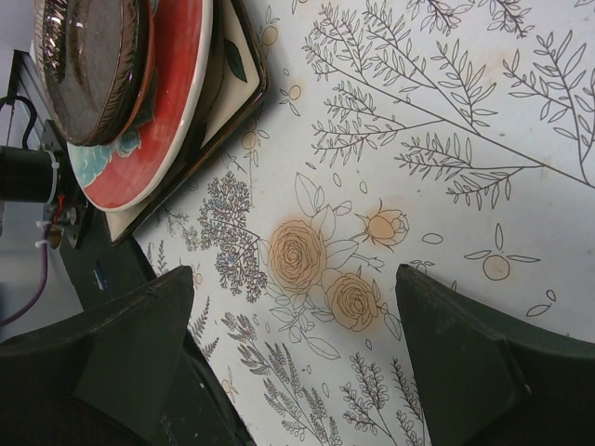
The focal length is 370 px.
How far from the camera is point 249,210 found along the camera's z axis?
220mm

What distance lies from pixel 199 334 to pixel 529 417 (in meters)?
0.222

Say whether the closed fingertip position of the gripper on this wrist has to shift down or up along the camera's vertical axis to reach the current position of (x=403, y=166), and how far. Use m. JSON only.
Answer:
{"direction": "up", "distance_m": 0.045}

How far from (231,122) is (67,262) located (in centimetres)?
34.8

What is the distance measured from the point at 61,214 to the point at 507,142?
0.467 m

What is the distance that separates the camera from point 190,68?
0.689ft

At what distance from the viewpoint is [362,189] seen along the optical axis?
16.9cm

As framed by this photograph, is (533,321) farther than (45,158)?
No

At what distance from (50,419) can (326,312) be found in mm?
131

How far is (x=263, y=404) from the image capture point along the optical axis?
0.211m

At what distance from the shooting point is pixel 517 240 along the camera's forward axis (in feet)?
0.419

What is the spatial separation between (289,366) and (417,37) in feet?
0.561

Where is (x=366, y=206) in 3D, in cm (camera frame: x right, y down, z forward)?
(3.2, -0.9, 16.7)

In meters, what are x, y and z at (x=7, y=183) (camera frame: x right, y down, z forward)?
(-0.312, -0.047, 0.388)

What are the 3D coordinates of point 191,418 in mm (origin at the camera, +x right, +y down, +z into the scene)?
(-77, 139, 262)

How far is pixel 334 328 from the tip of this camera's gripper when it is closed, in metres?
0.047

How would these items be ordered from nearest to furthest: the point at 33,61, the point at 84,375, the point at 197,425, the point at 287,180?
1. the point at 84,375
2. the point at 287,180
3. the point at 197,425
4. the point at 33,61

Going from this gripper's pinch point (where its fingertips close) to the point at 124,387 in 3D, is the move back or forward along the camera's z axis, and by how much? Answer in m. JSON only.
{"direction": "back", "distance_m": 0.060}

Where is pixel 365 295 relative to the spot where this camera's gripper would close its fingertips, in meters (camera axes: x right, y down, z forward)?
(0.033, 0.012, 0.018)

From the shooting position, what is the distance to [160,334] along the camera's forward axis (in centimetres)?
11.2

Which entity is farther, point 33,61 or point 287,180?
point 33,61

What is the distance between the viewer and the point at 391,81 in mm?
160

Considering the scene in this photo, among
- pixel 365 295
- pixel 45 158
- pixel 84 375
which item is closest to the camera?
pixel 84 375

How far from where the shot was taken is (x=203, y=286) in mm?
251

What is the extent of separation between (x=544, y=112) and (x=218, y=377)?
0.225 metres

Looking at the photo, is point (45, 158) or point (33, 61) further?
point (33, 61)

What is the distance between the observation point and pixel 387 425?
0.160 metres
